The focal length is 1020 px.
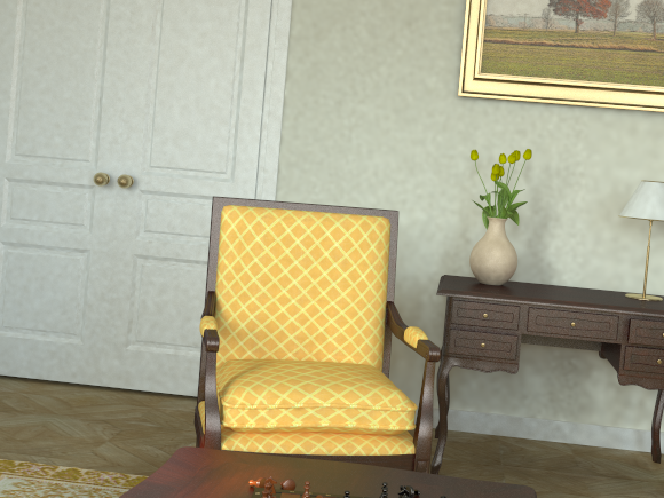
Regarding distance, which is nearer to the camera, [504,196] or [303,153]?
[504,196]

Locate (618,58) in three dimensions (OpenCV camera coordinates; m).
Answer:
(1.36, -0.90, 4.73)

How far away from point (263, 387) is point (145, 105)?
244 centimetres

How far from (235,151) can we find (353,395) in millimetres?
2246

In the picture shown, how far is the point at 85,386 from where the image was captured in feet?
17.2

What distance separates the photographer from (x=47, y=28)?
5.12 meters

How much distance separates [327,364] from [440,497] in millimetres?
1094

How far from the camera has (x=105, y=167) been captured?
5126mm

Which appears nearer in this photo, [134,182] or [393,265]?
[393,265]

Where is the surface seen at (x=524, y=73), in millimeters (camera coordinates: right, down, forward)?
(924, -839, 4801)

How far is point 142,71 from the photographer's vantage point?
199 inches

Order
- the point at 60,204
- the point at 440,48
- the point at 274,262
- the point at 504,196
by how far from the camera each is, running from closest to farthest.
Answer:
the point at 274,262, the point at 504,196, the point at 440,48, the point at 60,204

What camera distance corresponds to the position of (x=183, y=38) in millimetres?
5030

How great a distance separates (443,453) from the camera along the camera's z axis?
14.9 ft

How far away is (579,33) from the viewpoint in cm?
475

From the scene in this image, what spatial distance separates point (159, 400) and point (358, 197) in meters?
1.41

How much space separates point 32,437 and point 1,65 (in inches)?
77.3

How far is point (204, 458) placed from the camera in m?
2.51

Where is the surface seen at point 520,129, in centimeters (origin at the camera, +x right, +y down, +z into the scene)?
(91, -57, 483)

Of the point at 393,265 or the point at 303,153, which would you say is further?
the point at 303,153

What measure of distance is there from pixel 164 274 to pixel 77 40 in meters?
1.25

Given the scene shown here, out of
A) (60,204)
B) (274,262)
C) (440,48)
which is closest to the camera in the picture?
(274,262)

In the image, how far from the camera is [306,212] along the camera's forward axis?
3554mm
